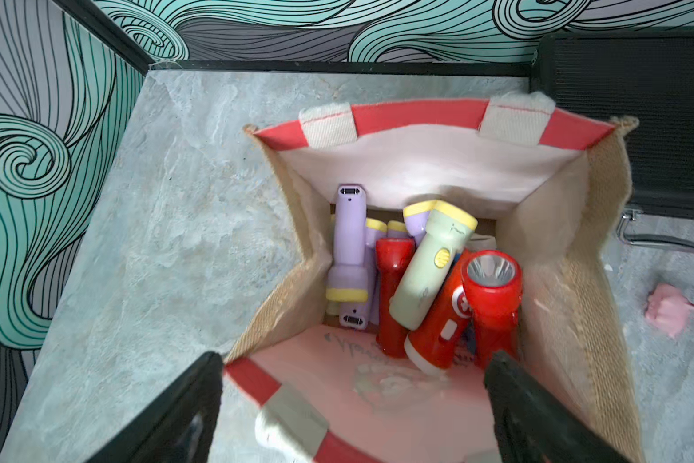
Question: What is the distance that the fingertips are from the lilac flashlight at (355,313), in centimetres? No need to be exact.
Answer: 26 centimetres

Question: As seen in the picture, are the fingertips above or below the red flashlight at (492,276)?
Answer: Below

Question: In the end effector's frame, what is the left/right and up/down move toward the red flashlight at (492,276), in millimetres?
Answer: Right: 124 millimetres, down: 83 millimetres

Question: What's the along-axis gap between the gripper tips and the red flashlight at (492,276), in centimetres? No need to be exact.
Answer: 14 centimetres

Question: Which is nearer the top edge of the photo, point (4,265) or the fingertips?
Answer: Point (4,265)

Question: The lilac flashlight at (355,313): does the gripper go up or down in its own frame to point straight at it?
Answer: Down

